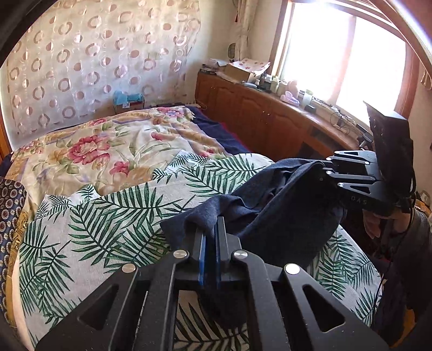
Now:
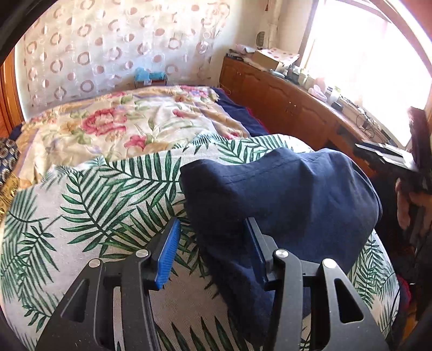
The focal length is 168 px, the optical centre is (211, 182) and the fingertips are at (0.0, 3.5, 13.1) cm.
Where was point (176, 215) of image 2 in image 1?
[155, 232]
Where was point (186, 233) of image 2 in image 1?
[163, 245]
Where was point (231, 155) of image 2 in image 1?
[196, 180]
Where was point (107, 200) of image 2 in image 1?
[105, 226]
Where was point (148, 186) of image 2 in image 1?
[133, 213]
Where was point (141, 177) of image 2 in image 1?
[127, 207]
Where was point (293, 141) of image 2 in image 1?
[254, 158]
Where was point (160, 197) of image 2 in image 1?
[143, 220]
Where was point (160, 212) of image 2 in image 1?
[144, 231]
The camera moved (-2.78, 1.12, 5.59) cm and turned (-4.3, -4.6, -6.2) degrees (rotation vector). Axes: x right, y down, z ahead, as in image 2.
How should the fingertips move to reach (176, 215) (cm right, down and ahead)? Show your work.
In image 1: (155, 232)
Lens distortion: too large to triangulate
Depth ≈ 15.0 cm
Right of the camera = (x - centre x) * depth / focal length = (176 - 211) * 15.0 / 168 = -3.1 cm
Down from the camera = (y - centre y) * depth / focal length = (215 - 182) * 15.0 / 168 = 2.9 cm
From the fingertips = (right, down, depth) - fingertips = (-3.1, 2.9, 15.0) - (0.0, 3.5, 13.1) = (-3.1, -0.6, 1.9) cm
Between the fingers? no
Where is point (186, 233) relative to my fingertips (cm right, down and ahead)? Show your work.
In image 1: (163, 245)
Lens distortion: too large to triangulate
Depth ≈ 14.1 cm
Right of the camera ≈ -2.2 cm
Down from the camera ≈ 4.5 cm
From the fingertips = (right, down, depth) - fingertips = (-2.2, 4.5, 14.1) - (0.0, 3.5, 13.1) = (-2.2, 1.0, 1.0) cm
Between the fingers? maybe
